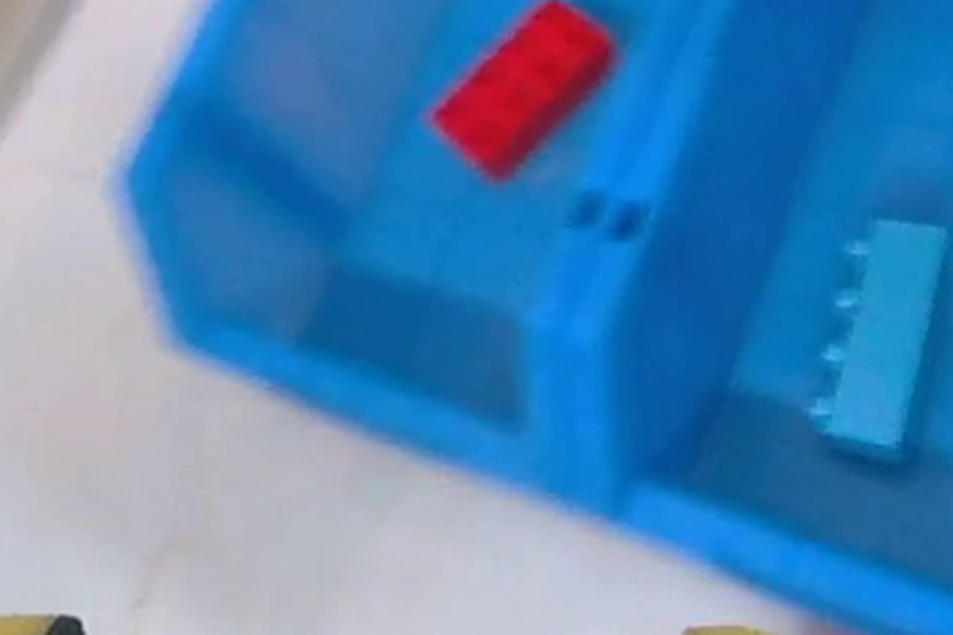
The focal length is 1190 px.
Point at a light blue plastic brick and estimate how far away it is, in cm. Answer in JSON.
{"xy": [887, 309], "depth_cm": 32.9}
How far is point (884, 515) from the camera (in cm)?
33.9
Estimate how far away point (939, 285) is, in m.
0.332
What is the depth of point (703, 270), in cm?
32.4
